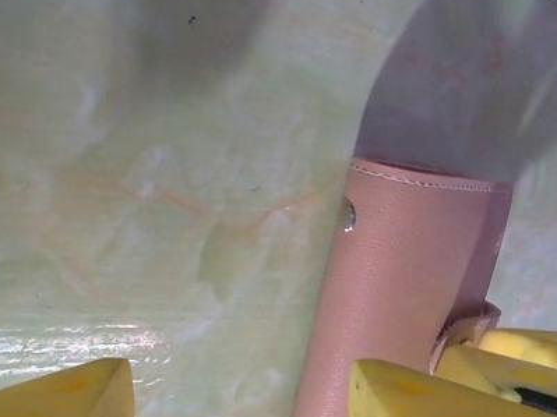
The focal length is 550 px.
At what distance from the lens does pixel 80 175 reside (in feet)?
0.347

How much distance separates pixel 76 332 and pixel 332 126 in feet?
0.268

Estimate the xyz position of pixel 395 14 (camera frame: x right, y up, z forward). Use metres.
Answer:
(0.032, 0.054, 0.152)

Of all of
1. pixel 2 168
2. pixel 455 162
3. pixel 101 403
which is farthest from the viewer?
pixel 455 162

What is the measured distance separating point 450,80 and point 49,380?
14.5 centimetres

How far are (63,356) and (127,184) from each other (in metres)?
0.039

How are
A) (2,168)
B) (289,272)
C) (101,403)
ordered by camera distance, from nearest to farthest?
(101,403), (2,168), (289,272)

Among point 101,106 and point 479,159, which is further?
point 479,159

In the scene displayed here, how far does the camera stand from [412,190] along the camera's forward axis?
137 millimetres

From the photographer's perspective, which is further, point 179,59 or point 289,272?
point 289,272

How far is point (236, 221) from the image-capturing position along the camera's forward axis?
0.441 ft

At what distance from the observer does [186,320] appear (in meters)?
0.132

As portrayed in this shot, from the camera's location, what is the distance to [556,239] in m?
0.254

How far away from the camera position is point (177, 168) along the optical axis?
120mm

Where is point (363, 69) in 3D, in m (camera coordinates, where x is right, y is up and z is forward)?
(0.023, 0.038, 0.149)

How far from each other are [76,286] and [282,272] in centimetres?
5.7

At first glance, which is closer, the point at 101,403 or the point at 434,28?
the point at 101,403

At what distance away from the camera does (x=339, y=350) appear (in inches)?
5.73

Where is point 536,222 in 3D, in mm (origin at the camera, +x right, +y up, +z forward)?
(107, -6, 238)

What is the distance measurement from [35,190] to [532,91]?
0.595ft

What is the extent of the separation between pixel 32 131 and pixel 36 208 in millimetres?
15

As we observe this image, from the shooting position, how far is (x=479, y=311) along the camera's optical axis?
0.176 m

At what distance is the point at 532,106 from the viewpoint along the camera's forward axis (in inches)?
8.33
